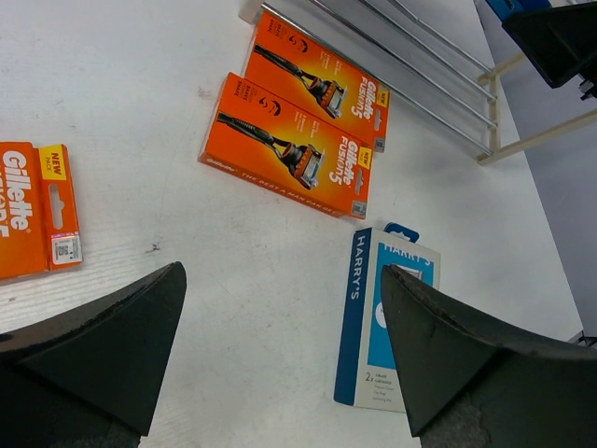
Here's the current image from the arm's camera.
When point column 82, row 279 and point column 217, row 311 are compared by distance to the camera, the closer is point column 82, row 279.
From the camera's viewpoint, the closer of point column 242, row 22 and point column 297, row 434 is point column 297, row 434.
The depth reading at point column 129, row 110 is 34.1 centimetres.
